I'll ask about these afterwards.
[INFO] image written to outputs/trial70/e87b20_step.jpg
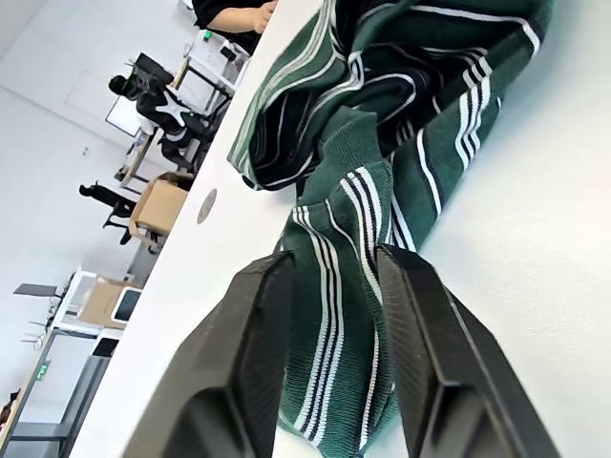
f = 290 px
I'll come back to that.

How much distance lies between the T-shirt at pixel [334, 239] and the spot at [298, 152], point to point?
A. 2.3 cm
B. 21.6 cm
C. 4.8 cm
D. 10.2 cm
D. 10.2 cm
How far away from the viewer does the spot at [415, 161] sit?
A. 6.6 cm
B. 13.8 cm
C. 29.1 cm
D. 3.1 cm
B. 13.8 cm
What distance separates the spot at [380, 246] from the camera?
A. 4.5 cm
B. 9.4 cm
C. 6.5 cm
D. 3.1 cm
B. 9.4 cm
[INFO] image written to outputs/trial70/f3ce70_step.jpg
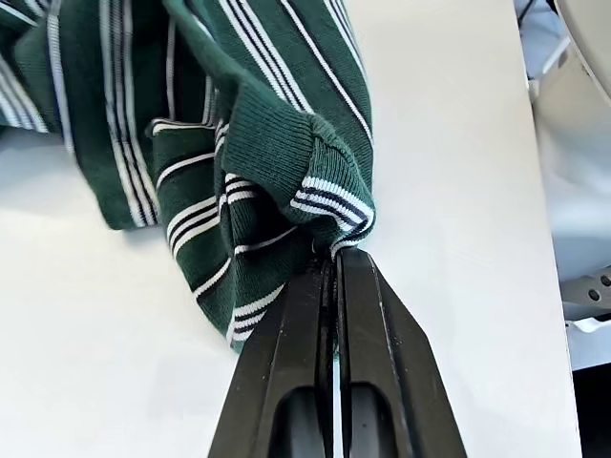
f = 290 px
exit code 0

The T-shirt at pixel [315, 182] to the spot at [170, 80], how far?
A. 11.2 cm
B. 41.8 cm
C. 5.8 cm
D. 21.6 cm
A. 11.2 cm
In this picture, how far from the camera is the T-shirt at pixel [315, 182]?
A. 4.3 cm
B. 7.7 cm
B. 7.7 cm
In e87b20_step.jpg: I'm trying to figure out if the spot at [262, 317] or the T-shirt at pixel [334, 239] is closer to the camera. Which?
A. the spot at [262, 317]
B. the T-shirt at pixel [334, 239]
A. the spot at [262, 317]
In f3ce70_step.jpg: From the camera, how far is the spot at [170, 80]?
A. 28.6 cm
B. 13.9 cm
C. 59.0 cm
B. 13.9 cm
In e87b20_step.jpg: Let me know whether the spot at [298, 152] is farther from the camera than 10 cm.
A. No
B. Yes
B. Yes
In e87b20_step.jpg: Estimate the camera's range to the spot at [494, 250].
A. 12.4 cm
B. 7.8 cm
A. 12.4 cm
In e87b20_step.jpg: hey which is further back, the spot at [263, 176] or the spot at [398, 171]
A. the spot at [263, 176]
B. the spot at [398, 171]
A. the spot at [263, 176]
